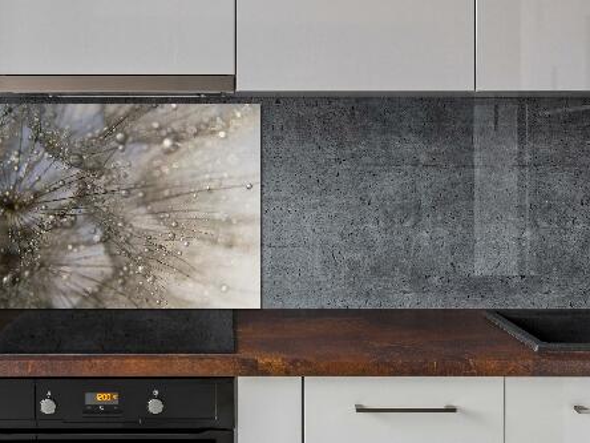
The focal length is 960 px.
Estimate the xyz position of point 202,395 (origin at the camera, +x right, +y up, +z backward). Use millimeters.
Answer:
(-177, -332, -1833)

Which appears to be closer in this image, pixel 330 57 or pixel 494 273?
pixel 330 57

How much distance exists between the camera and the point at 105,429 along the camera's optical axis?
183 centimetres

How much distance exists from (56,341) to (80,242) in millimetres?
503

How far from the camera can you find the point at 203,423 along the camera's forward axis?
1.84 meters

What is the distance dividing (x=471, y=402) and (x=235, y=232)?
0.84 metres

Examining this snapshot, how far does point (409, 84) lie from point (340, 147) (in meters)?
0.40

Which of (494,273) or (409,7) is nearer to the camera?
(409,7)

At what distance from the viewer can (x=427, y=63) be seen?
2.13 metres

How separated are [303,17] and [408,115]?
51 cm

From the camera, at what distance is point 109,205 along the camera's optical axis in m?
2.45

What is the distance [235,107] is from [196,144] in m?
0.14

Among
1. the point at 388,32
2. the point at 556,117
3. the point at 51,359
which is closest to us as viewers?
the point at 51,359

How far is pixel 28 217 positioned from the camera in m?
2.45

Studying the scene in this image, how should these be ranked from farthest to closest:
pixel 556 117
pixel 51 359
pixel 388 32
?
pixel 556 117 > pixel 388 32 > pixel 51 359

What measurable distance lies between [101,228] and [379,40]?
0.86 metres

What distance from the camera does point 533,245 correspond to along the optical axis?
2534 millimetres

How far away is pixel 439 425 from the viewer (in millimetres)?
1877

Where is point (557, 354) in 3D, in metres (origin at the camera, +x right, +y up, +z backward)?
(0.50, -0.26, -1.89)

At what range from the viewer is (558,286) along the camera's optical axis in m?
2.54

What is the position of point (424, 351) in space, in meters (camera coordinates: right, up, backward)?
(0.25, -0.26, -1.93)

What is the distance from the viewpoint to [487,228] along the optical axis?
2.53m

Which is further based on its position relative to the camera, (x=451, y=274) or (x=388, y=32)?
(x=451, y=274)
